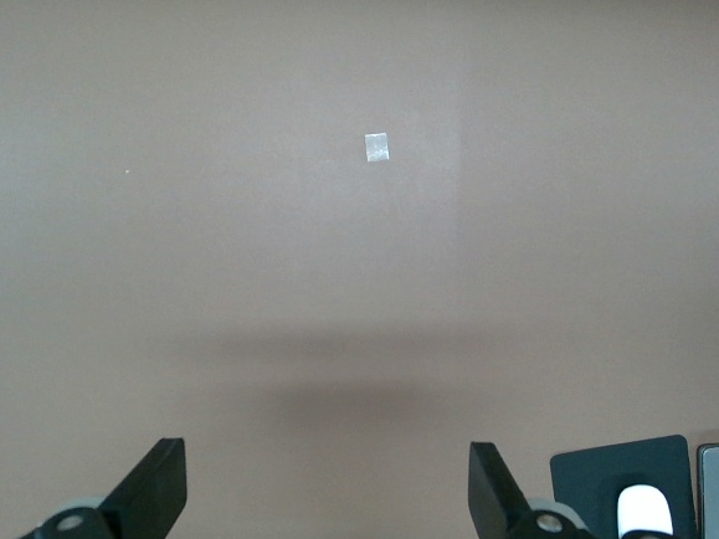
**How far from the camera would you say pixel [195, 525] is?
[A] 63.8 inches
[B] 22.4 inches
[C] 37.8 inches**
[B]

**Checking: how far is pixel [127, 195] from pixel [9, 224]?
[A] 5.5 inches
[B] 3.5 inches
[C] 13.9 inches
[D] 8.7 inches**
[A]

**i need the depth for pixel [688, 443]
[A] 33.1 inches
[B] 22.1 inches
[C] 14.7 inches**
[B]

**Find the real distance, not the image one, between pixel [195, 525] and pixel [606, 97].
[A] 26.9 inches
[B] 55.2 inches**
[A]

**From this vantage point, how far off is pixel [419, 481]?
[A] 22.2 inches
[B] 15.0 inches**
[A]

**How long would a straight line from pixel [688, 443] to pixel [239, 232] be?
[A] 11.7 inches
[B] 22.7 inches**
[B]

